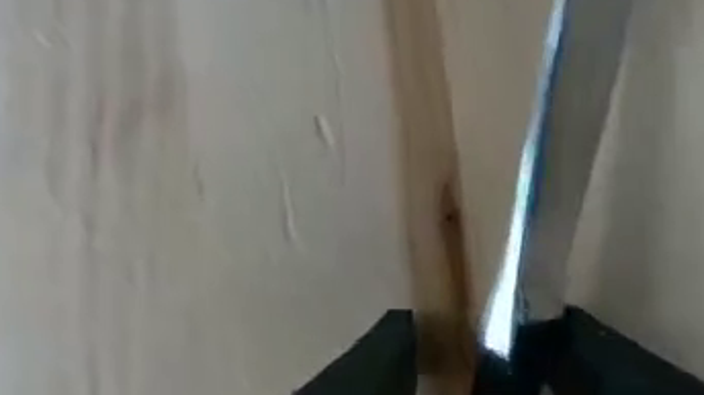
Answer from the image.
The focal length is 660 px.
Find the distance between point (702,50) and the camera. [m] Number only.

0.081

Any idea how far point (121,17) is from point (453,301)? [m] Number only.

0.062

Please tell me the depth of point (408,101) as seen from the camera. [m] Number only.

0.087

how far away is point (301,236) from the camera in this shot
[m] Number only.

0.091

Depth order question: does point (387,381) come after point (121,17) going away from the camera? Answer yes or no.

No.

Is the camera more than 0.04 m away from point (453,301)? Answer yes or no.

Yes.

